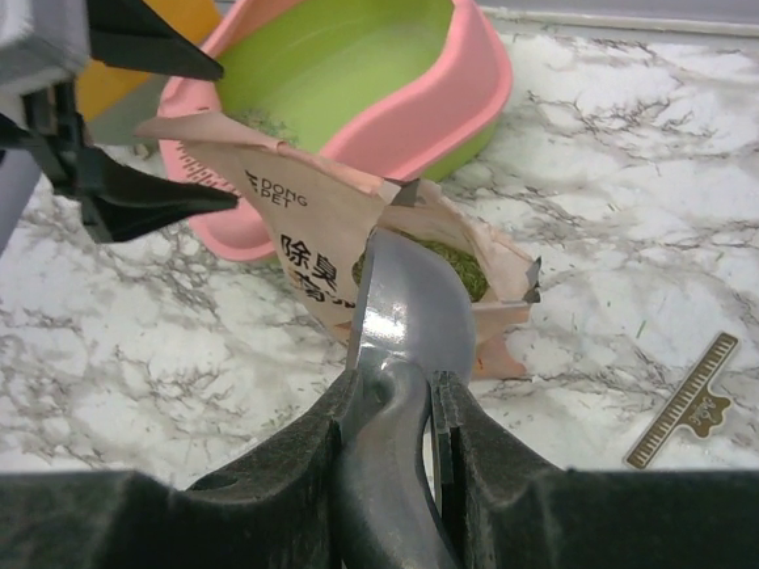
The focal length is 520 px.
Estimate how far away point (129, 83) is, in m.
0.574
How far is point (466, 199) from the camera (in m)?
0.559
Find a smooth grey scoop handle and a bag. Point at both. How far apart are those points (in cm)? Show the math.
Smooth grey scoop handle: pixel (397, 552), depth ≈ 7.6 cm
Bag: pixel (319, 205), depth ≈ 30.6 cm
Offset across the image ≈ 11.6 cm
Depth offset = 30.6 - 7.6 = 23.0 cm
Distance = √(offset across the image² + depth offset²) = √(11.6² + 23.0²) = 25.8 cm
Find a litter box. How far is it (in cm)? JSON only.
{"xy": [338, 78], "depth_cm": 63.7}
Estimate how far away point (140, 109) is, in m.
0.608
